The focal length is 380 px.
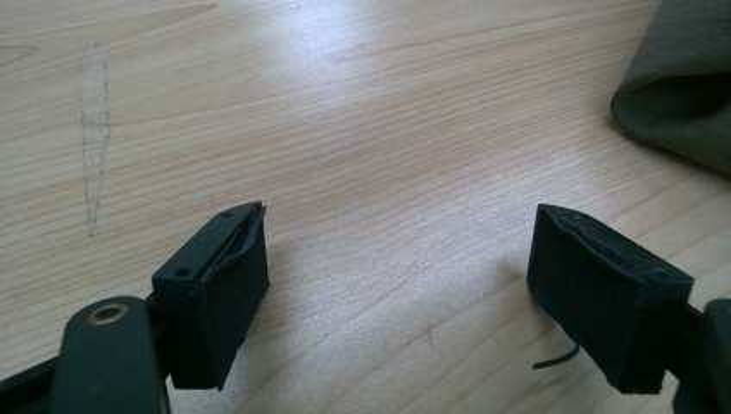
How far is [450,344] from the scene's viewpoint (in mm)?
99

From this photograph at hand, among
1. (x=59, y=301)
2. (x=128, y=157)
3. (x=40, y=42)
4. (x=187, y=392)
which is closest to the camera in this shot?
(x=187, y=392)

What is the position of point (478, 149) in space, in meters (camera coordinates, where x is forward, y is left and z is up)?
(0.130, -0.039, 0.020)

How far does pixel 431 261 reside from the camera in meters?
0.110

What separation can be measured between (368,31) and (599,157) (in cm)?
10.3

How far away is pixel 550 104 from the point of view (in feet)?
0.454

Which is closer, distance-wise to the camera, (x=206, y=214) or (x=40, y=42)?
(x=206, y=214)

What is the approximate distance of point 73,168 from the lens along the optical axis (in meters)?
0.126

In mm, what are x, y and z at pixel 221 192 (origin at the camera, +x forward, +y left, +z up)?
(121, 47, 5)

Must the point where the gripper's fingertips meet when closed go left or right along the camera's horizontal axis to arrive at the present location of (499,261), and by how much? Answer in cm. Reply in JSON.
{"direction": "right", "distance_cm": 3.0}

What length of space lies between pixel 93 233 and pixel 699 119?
0.196 meters

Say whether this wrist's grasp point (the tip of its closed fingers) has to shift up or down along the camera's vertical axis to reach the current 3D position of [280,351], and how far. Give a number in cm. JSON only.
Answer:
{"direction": "down", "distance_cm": 3.0}

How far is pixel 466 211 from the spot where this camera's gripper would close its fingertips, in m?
0.024

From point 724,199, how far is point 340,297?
0.420ft

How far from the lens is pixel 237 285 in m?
0.073

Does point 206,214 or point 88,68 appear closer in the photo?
point 206,214

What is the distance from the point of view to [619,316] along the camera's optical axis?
0.215 feet

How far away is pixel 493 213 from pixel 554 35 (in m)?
0.093

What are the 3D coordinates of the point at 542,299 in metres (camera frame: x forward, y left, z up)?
(0.097, -0.046, -0.024)

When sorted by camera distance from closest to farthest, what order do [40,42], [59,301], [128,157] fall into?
1. [59,301]
2. [128,157]
3. [40,42]

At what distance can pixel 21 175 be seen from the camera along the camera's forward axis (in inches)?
4.91

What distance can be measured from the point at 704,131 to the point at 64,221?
0.206 m

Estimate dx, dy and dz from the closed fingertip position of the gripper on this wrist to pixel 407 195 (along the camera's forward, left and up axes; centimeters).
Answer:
(0.8, -0.4, 1.1)

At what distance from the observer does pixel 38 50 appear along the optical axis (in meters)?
0.154

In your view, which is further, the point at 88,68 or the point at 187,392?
the point at 88,68

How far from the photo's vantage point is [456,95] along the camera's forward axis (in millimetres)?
142

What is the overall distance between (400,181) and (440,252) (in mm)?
27
